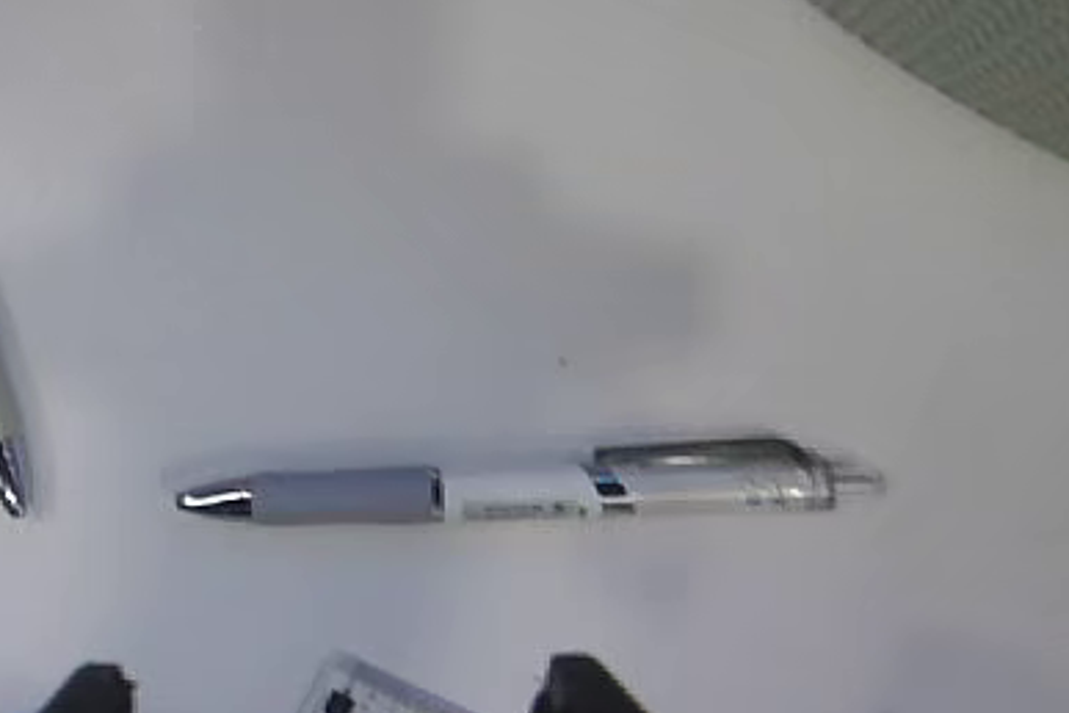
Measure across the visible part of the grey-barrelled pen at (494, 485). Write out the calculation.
Actual span ≈ 15.0 cm
Edge pixels: (175, 500), (867, 469)
Apparent span = √((867 − 175)² + (500 − 469)²) = 693 px
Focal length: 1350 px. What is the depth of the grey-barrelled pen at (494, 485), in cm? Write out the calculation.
Distance = focal length × actual span / apparent span = 1350 × 15.0 / 693 = 29.2 cm
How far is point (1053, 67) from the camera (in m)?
0.27
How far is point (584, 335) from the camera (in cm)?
29.8
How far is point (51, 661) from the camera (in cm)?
28.5
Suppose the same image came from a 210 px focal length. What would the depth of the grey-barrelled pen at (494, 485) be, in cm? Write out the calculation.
Distance = focal length × actual span / apparent span = 210 × 15.0 / 693 = 4.5 cm
